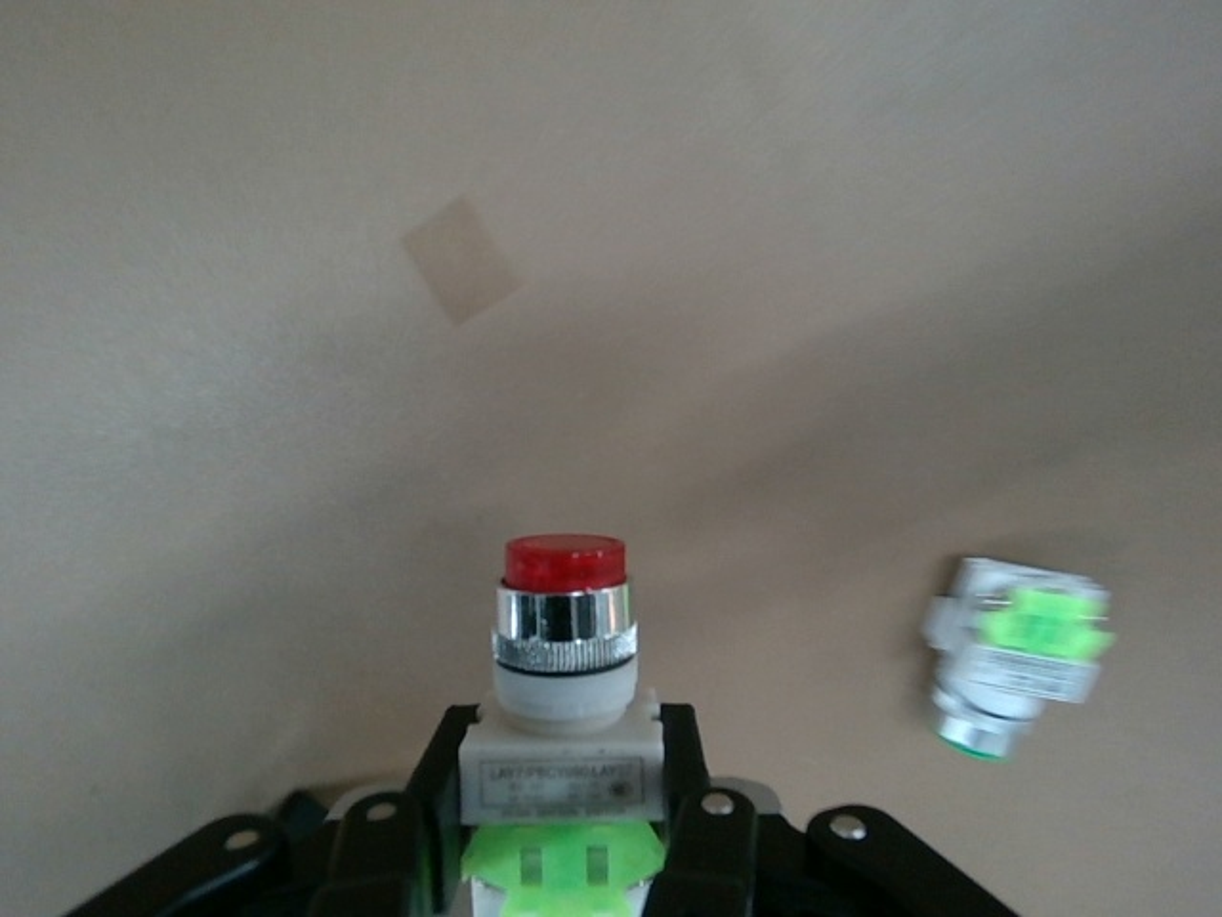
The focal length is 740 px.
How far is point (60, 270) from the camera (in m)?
0.220
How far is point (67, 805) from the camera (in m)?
0.290
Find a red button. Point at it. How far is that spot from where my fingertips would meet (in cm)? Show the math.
Where the fingertips would meet: pixel (570, 746), depth ≈ 16.4 cm
Red button: pixel (541, 562), depth ≈ 15.0 cm
Forward = object depth − fingertip depth = 15.0 − 16.4 = -1.4 cm
Right of the fingertips ≈ -0.5 cm
Down from the fingertips ≈ -4.3 cm
Distance = √(forward² + right² + down²) = √((-1.4)² + (-0.5)² + (-4.3)²) = 4.5 cm
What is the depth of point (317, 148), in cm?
20.7
